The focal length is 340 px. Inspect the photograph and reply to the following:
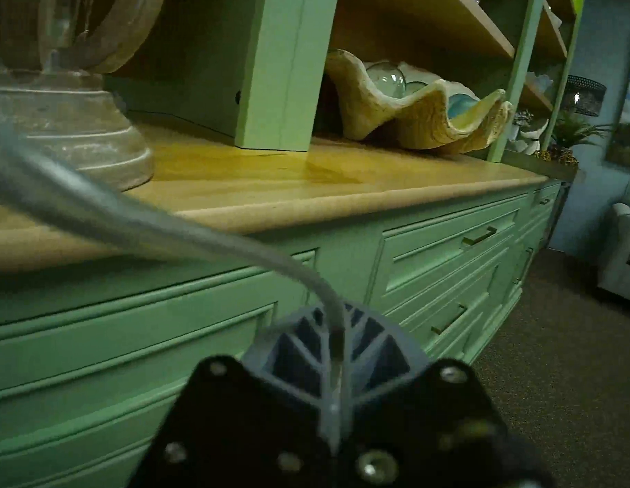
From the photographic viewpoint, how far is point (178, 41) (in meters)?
0.451

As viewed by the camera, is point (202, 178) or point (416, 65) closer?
point (202, 178)

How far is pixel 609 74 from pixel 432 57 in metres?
2.506

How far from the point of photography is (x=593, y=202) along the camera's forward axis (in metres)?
2.497

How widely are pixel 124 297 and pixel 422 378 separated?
172 millimetres

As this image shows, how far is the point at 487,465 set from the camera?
5.2cm

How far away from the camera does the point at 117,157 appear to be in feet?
0.553

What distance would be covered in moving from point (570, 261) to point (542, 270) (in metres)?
0.595

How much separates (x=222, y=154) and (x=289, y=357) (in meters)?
0.258

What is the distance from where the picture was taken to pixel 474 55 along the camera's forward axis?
955 mm

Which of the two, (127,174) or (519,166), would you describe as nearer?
(127,174)

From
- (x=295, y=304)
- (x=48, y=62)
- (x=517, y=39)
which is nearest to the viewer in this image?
(x=48, y=62)

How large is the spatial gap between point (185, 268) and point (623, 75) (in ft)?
11.526

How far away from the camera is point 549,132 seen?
1547 mm

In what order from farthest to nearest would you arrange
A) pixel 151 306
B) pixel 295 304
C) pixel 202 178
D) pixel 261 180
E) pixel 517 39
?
pixel 517 39 > pixel 295 304 > pixel 261 180 > pixel 202 178 > pixel 151 306

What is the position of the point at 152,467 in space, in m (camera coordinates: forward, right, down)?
(0.057, -0.030, 0.041)

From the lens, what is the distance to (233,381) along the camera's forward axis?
0.078 metres

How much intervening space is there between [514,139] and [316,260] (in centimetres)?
148.6

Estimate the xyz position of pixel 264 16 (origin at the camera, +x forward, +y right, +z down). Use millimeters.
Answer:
(307, -54, -228)

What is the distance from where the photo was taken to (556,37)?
45.75 inches

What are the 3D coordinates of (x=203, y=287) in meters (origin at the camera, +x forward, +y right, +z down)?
(0.225, -0.074, 0.030)

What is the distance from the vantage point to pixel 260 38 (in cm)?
31.5

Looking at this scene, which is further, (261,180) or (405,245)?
(405,245)
